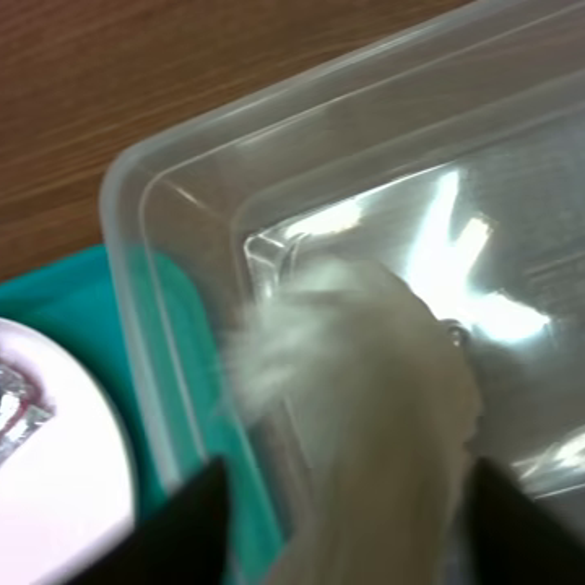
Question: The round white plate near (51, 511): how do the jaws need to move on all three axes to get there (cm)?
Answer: Should be 15.0 centimeters to the left, 13.9 centimeters down and 12.1 centimeters forward.

